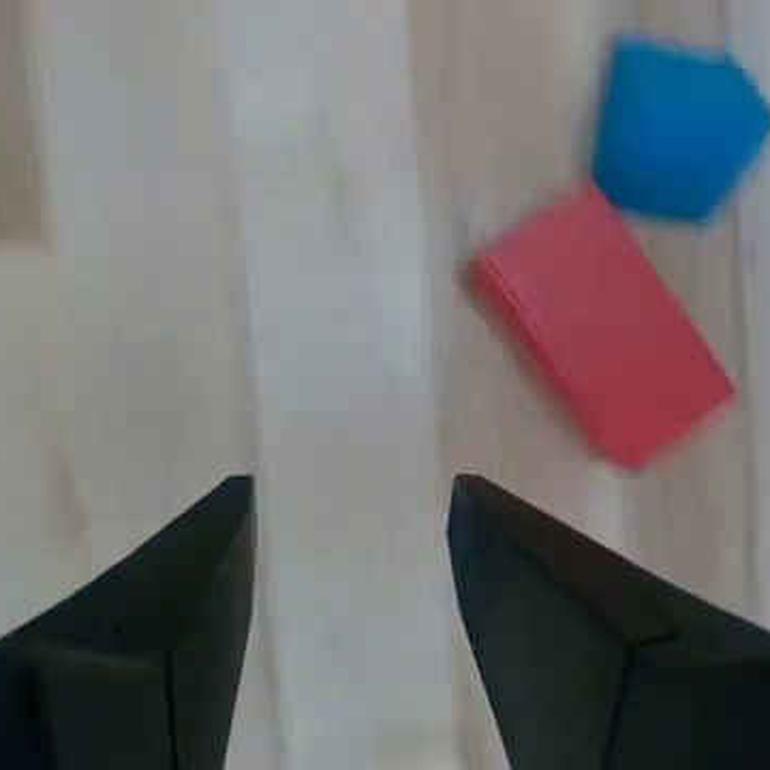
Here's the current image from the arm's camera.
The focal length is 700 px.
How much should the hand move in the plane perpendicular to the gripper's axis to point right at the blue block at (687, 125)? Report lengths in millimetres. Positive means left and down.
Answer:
-73, -57
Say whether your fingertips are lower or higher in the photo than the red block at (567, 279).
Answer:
lower
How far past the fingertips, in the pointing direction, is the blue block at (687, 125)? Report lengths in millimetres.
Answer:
61
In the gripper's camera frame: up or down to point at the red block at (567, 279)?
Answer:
up
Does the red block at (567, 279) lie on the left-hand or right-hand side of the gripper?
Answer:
right
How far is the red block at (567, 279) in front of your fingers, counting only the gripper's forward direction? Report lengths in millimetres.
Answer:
52
